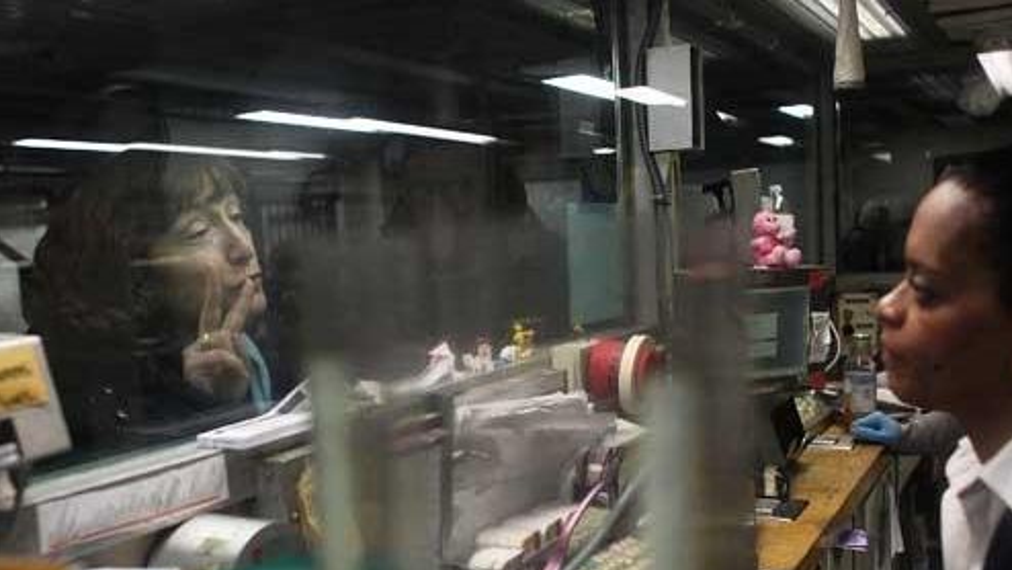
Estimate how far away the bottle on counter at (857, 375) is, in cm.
380.9
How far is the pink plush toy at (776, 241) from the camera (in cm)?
351.6
